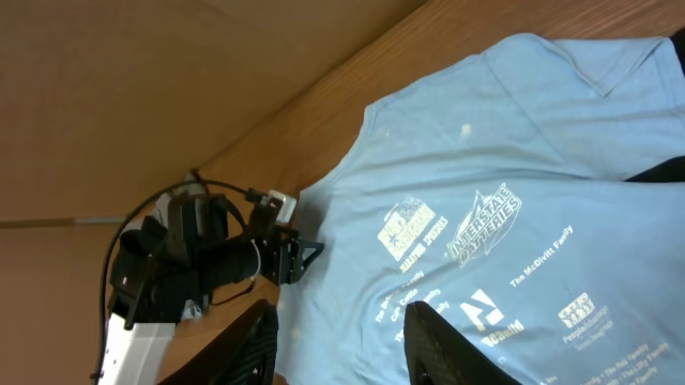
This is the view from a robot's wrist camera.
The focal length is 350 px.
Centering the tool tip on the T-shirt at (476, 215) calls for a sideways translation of 6.8 inches to the right.
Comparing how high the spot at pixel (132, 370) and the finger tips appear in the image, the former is lower.
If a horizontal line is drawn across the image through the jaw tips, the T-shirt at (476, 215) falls above it.
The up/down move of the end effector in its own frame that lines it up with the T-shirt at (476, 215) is 5.5 inches down.
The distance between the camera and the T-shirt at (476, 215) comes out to 17.4 inches.
